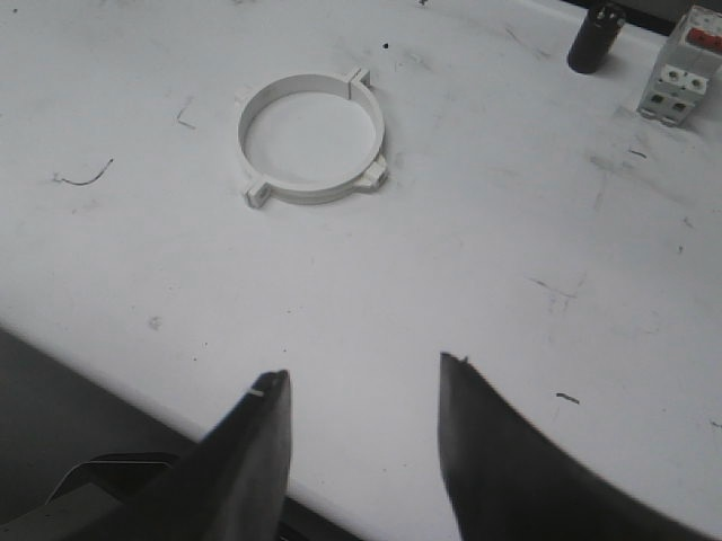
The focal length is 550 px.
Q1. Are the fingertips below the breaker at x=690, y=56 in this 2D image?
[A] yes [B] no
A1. [A] yes

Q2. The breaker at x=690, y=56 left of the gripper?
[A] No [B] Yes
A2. [A] No

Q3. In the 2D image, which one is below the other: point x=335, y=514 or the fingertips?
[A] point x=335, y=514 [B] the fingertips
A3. [A] point x=335, y=514

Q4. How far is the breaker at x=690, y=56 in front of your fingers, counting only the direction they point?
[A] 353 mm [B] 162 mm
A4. [A] 353 mm

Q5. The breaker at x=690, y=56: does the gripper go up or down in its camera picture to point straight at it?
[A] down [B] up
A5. [B] up

